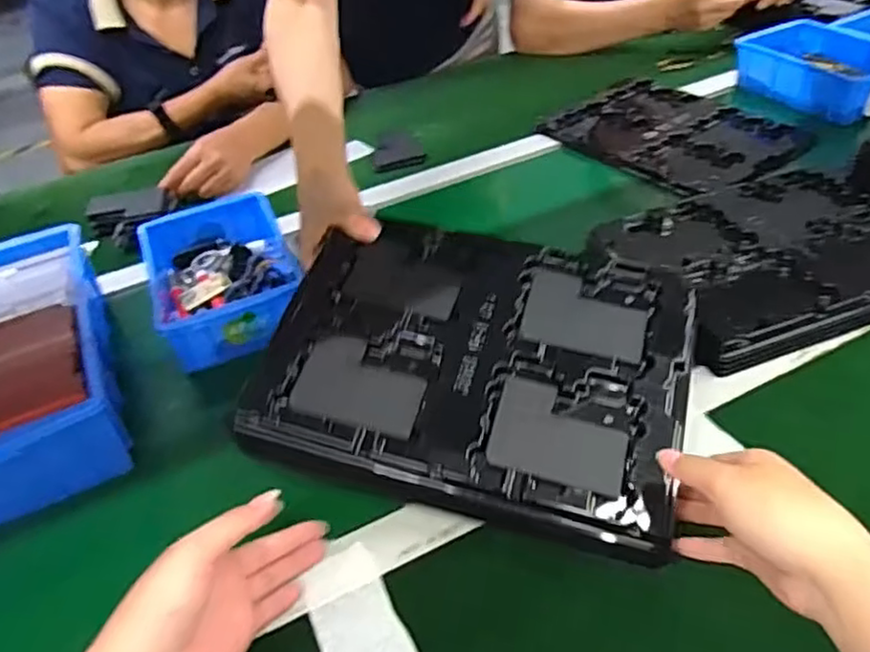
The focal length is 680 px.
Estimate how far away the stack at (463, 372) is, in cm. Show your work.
Opposite edges: (282, 314), (683, 424)
True span ≈ 30.5 cm
Span in pixels = √((683 − 282)² + (424 − 314)²) = 416 px
Distance = focal length × true span / span in pixels = 680 × 30.5 / 416 = 49.9 cm
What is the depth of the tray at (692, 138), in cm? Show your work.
Opposite edges: (537, 129), (813, 143)
True span ≈ 35.7 cm
Span in pixels = √((813 − 537)² + (143 − 129)²) = 276 px
Distance = focal length × true span / span in pixels = 680 × 35.7 / 276 = 88.0 cm
